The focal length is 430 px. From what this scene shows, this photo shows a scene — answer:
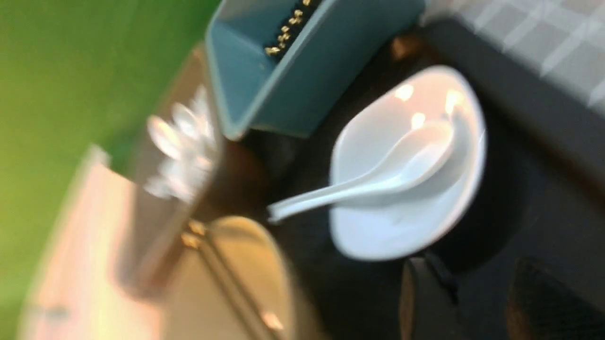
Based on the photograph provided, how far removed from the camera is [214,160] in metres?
0.400

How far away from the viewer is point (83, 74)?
0.607m

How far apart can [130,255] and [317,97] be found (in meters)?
0.310

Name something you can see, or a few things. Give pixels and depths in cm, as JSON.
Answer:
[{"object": "spoon", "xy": [378, 181], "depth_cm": 32.3}, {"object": "plate", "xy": [378, 231], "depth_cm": 29.8}]

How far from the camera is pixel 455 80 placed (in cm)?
27.0

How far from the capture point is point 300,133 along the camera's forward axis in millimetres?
417

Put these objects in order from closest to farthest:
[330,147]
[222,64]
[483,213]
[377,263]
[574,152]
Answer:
1. [574,152]
2. [483,213]
3. [377,263]
4. [330,147]
5. [222,64]

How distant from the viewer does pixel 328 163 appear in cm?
39.8

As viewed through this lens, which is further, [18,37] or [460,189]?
[18,37]

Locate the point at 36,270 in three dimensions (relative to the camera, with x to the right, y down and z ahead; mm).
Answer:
(-514, 173, 805)

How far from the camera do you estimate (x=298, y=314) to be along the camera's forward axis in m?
0.253

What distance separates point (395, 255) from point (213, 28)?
0.429m

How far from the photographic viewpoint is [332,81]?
1.259ft

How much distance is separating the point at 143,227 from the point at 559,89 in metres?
0.505

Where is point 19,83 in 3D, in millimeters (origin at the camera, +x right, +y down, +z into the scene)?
(-402, -130, 592)

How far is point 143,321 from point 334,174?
310mm

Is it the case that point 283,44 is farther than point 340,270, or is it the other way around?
point 283,44

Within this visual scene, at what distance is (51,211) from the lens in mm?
733
